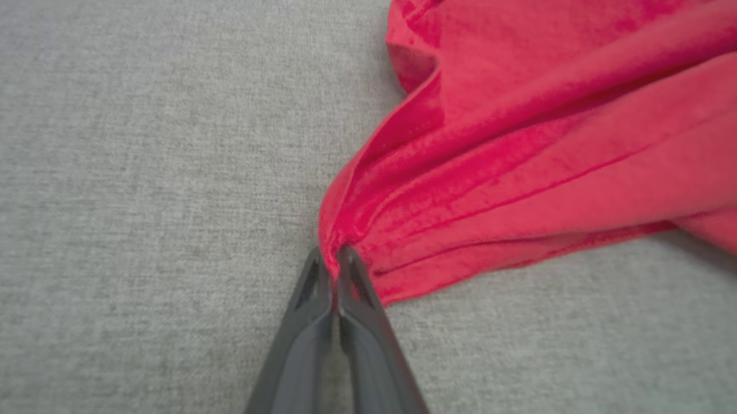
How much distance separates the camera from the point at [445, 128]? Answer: 12.2 cm
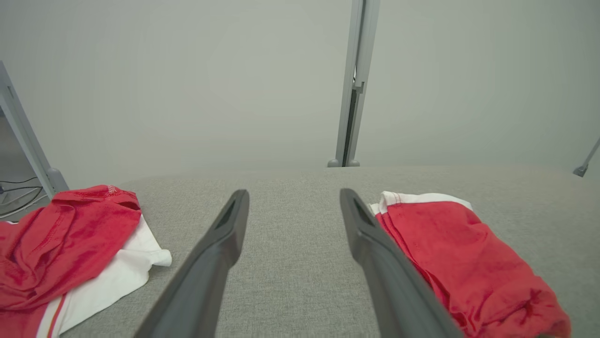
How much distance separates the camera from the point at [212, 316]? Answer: 6.5 cm
